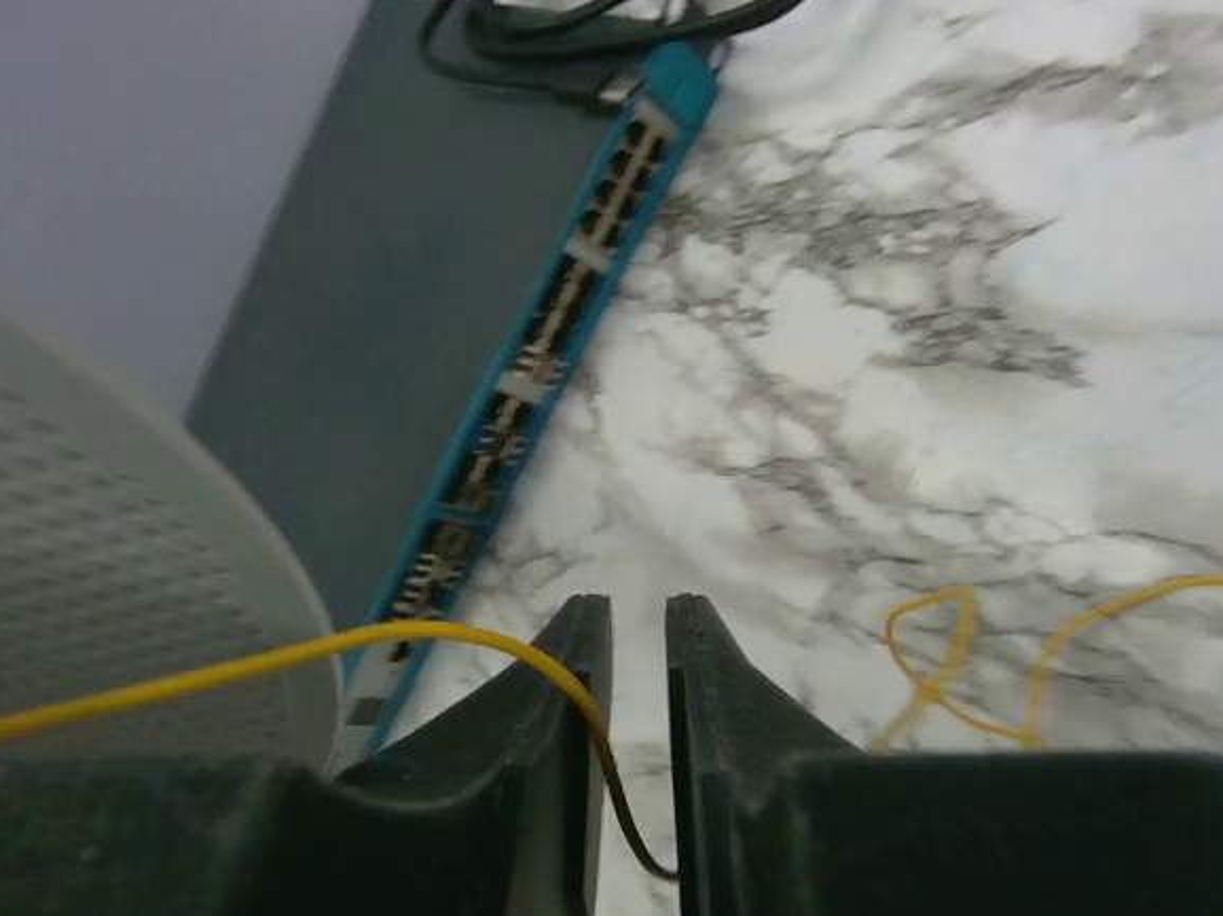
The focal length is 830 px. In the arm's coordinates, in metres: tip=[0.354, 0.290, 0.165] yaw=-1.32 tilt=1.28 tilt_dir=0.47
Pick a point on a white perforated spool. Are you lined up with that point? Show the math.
White perforated spool: at (140, 570)
Spot straight below the gripper: (939, 689)
Gap right in the picture ≈ -0.018 m
Gap up in the picture ≈ -0.005 m, ignoring height (the point only appears above the landing spot because of the viewpoint)
Picture right, in the arm's axes = (cos(yaw), sin(yaw)) = (cos(-1.32), sin(-1.32)) = (0.248, -0.969)
Picture up, in the arm's axes = (-sin(yaw), cos(yaw)) = (0.969, 0.248)
Move = gap right × picture right + gap up × picture up = -0.018 × (0.248, -0.969) + (-0.005) × (0.969, 0.248) = (-0.009, 0.016) m
Target = tip + move = (0.354, 0.290) + (-0.009, 0.016) = (0.345, 0.306) m
Length of the move = √((-0.009)² + 0.016²) = 0.018 m
Lined up (within 0.02 m)? 0.018 < 0.02, so yes
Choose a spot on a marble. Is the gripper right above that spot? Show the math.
Marble: at (980, 309)
Spot straight below the gripper: (939, 689)
Gap right in the picture ≈ 0.031 m
Gap up in the picture ≈ 0.122 m
Picture right, in the arm's axes = (cos(yaw), sin(yaw)) = (cos(-1.32), sin(-1.32)) = (0.248, -0.969)
Picture up, in the arm's axes = (-sin(yaw), cos(yaw)) = (0.969, 0.248)
Move = gap right × picture right + gap up × picture up = 0.031 × (0.248, -0.969) + 0.122 × (0.969, 0.248) = (0.126, 0.000) m
Target = tip + move = (0.354, 0.290) + (0.126, 0.000) = (0.480, 0.290) m
Length of the move = √(0.126² + 0.000²) = 0.126 m
Lined up (within 0.02 m)? 0.126 ≥ 0.02, so no
